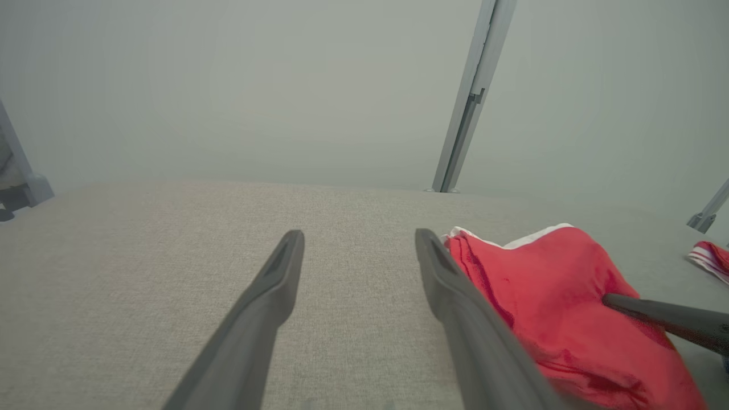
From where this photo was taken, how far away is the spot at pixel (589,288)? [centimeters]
22.9 centimeters
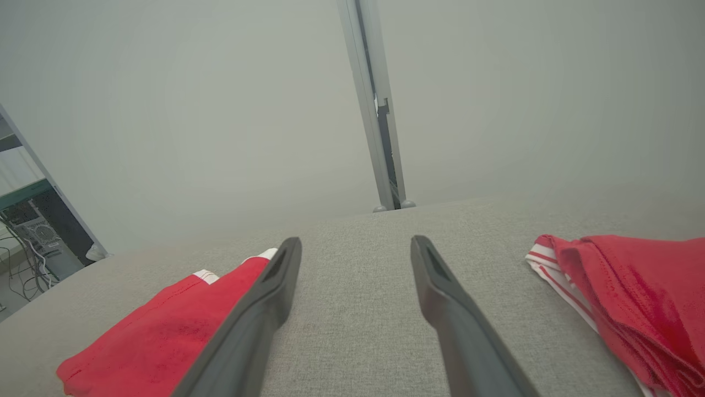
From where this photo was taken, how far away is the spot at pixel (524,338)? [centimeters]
18.8 centimeters
